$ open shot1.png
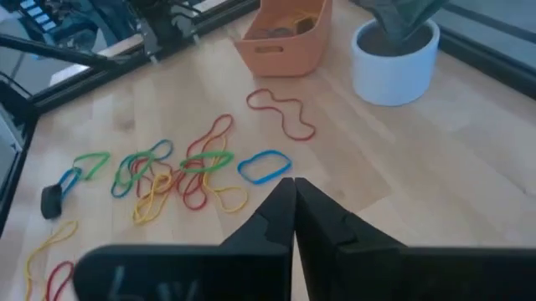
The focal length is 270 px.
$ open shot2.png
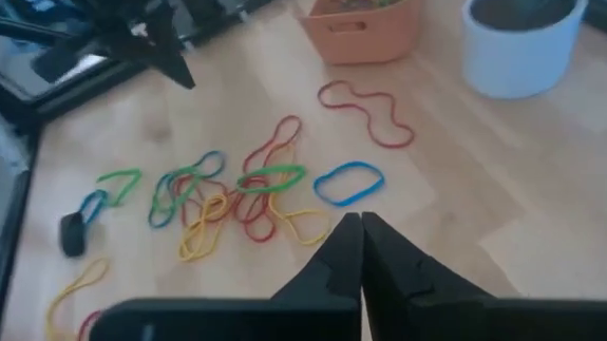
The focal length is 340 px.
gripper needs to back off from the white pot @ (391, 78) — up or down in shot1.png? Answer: down
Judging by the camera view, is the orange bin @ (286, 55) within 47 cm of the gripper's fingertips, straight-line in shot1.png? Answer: yep
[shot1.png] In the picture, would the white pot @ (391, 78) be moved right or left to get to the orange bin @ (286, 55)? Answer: left
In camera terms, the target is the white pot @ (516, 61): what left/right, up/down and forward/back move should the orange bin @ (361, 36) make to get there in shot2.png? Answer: 13 cm right / 5 cm down / 8 cm back
